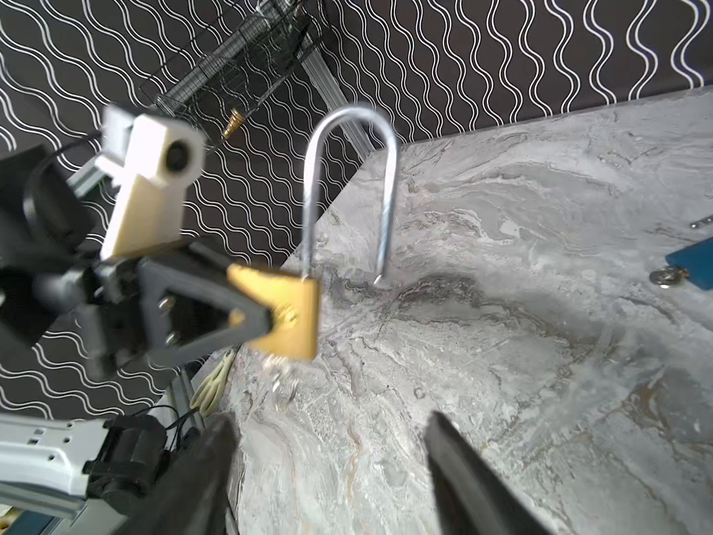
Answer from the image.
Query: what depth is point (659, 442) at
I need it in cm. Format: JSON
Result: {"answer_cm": 23.2}
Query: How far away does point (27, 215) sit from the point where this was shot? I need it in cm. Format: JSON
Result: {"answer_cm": 16.4}
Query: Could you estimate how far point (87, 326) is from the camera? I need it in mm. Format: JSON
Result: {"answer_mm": 148}
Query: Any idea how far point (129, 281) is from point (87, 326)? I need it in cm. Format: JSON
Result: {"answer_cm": 3.0}
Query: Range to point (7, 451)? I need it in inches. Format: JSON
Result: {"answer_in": 11.2}
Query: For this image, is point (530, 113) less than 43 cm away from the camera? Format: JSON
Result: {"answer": false}
